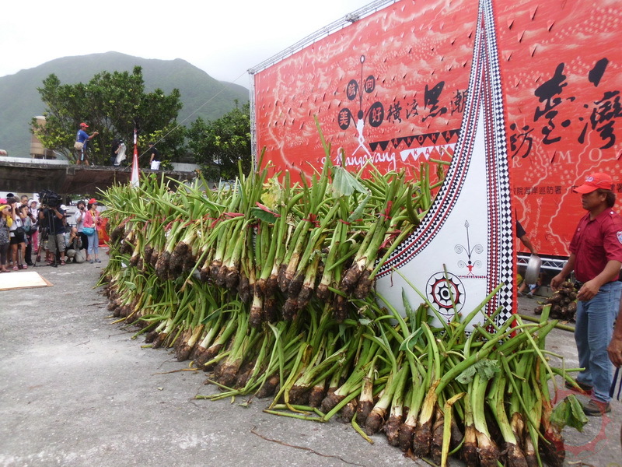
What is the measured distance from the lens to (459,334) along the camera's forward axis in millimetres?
2523

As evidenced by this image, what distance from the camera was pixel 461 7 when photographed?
603cm

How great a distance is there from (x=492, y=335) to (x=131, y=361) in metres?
2.94

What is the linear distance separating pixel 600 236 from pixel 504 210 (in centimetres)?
108

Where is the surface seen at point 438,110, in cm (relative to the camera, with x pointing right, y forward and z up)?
(181, 632, 176)

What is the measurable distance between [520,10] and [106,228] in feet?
22.3

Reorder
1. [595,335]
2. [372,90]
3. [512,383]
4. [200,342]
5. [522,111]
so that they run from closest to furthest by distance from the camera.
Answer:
[512,383]
[595,335]
[200,342]
[522,111]
[372,90]

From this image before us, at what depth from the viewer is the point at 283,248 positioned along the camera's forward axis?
3.04 meters

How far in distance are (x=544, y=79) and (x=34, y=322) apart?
6.60 m

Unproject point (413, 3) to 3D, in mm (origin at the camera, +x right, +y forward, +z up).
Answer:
(1548, 6715, 3478)

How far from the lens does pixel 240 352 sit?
3.25m

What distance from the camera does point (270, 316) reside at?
3.06 meters

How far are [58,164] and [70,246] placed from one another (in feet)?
8.10

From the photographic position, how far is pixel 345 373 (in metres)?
2.88

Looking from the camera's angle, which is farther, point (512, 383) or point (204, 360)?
point (204, 360)

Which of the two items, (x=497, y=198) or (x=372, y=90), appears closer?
(x=497, y=198)

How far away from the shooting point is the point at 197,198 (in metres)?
3.83

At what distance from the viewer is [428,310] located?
108 inches

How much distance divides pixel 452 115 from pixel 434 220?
3.87 m

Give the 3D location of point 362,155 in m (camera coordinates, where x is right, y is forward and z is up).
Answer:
(0.89, 7.67, 1.35)

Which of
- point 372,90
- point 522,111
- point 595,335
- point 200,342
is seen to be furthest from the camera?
point 372,90

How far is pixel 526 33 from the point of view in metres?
5.41

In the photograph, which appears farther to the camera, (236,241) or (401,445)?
(236,241)
